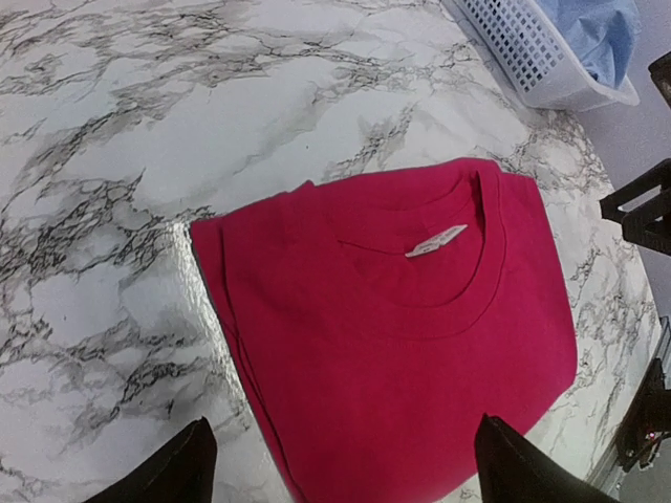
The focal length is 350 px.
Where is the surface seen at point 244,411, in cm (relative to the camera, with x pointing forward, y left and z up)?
(17.8, 5.4, -8.4)

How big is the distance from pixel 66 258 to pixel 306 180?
0.159 metres

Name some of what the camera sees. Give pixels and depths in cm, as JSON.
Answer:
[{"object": "white plastic basket", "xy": [503, 42], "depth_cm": 34.9}]

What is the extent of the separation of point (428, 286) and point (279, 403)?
0.390 feet

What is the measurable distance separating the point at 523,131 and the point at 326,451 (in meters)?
0.383

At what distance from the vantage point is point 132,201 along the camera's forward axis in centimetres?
18.2

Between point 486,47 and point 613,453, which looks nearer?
point 613,453

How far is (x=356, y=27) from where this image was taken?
296 millimetres

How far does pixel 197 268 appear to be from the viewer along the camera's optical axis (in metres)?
0.189

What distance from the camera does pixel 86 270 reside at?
0.533 feet

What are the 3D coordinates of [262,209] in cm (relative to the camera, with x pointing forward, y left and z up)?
(20.3, 4.7, 2.9)

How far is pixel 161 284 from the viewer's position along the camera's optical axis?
0.179 m

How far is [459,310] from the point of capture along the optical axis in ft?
0.755

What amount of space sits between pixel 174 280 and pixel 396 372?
0.458 ft

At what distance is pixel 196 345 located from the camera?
17.8 centimetres

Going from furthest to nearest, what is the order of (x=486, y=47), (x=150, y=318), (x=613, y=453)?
(x=486, y=47) > (x=613, y=453) > (x=150, y=318)

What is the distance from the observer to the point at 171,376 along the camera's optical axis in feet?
0.551

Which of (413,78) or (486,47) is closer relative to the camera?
(413,78)
